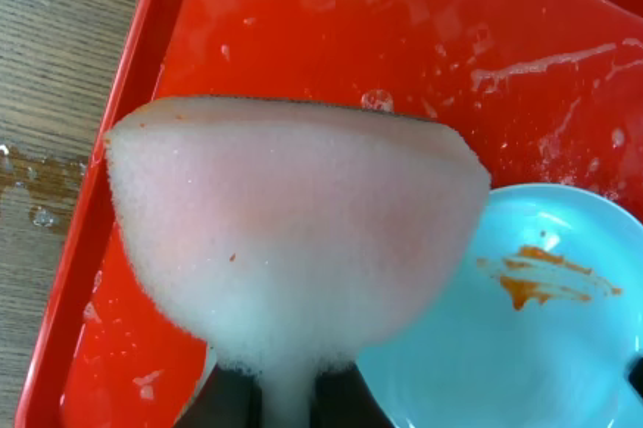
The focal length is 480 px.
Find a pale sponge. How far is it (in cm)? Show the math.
Location: (299, 208)
Edges: (197, 99), (404, 325)
Size in pixels = √((404 − 197)² + (325 − 99)²) = 306 px
Physical size ≈ 5.1 cm
Distance from the camera = focal length × physical size / size in pixels = 480 × 5.1 / 306 = 8.0 cm
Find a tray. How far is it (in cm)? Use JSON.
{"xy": [450, 11], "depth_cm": 21.1}
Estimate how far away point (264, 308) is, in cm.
7.2
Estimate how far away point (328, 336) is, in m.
0.072
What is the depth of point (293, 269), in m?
0.073
